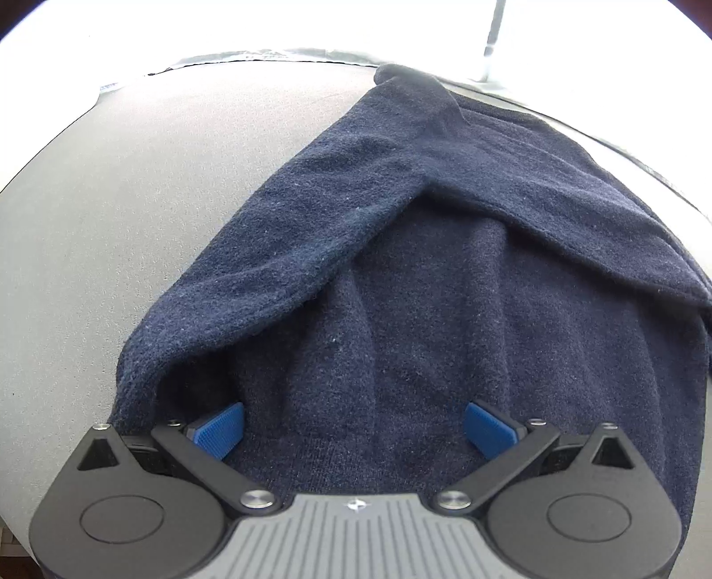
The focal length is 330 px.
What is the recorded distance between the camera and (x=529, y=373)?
16.1 centimetres

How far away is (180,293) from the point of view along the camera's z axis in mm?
131

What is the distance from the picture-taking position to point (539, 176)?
249mm

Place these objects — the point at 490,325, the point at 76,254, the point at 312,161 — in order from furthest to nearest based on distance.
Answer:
the point at 76,254 → the point at 312,161 → the point at 490,325

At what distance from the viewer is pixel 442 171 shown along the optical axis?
0.736 ft

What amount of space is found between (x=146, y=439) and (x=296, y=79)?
50.4cm

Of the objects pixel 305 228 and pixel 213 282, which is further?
pixel 305 228

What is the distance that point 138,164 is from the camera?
0.293m

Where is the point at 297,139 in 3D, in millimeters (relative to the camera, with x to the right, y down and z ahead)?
(-59, -190, 300)

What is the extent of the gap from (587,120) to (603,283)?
39.4 centimetres

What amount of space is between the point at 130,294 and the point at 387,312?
0.190 meters

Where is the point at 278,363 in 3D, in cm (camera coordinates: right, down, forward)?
(-3.4, 1.8, 14.7)

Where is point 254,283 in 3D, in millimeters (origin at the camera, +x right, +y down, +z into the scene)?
(-43, -18, 137)

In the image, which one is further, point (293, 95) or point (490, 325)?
point (293, 95)

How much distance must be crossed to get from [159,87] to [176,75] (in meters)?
0.061

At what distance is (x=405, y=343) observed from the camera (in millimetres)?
163

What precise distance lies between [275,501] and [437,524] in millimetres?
33

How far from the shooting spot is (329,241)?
160mm

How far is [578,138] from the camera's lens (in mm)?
361

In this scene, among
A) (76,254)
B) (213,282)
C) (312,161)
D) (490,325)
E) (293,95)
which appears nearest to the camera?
(213,282)

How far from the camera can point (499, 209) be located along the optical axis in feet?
0.672

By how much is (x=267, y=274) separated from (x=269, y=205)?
0.174 feet
